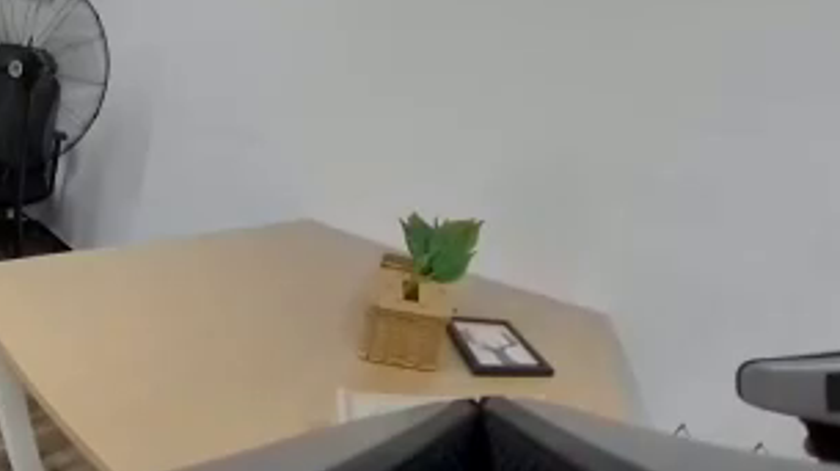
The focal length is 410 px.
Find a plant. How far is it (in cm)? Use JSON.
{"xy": [436, 243], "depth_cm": 76.3}
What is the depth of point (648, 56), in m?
1.041
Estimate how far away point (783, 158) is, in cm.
95.6
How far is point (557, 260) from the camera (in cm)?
113.7
